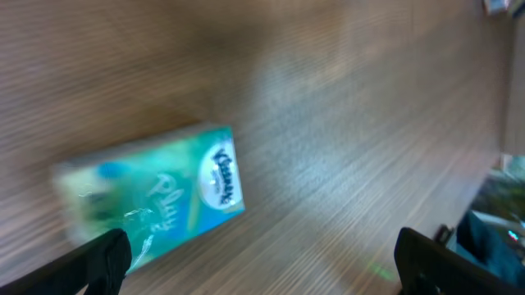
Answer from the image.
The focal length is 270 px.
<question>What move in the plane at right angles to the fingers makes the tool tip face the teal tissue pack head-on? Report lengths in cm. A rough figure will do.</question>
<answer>Move the gripper 5 cm to the left and 1 cm up.</answer>
